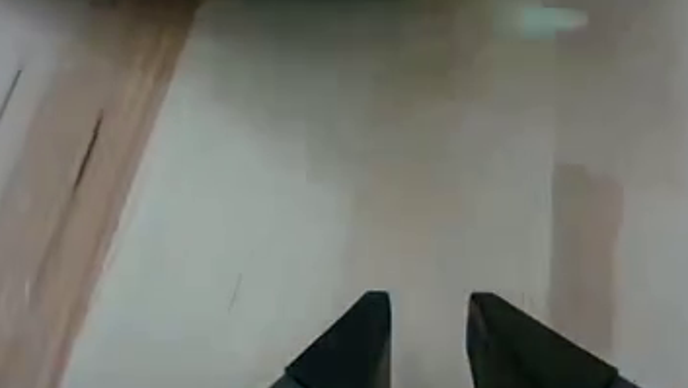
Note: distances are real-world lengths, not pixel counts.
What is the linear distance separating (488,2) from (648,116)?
2.38 inches

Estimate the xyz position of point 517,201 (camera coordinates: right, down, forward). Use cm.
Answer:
(4.6, 0.2, 16.6)

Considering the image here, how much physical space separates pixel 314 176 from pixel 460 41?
0.067m

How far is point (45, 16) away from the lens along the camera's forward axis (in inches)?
6.29

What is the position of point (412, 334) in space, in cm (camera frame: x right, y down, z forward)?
(1.5, 3.2, 14.1)

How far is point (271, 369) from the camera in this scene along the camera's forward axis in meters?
0.132

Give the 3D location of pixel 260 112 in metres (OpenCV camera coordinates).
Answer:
(-0.021, -0.020, 0.160)

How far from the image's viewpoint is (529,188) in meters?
0.169

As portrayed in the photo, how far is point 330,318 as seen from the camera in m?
0.139

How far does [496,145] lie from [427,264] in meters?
0.043

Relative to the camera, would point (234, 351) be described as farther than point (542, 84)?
No

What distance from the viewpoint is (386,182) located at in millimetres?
159

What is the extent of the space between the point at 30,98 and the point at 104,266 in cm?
4.6

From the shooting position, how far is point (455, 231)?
15.7 cm

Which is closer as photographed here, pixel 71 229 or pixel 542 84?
pixel 71 229

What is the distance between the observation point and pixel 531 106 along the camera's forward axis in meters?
0.182

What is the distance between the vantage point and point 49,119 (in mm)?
147

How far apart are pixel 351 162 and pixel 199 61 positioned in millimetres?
47

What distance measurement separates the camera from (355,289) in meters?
0.143

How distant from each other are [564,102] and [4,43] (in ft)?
0.491
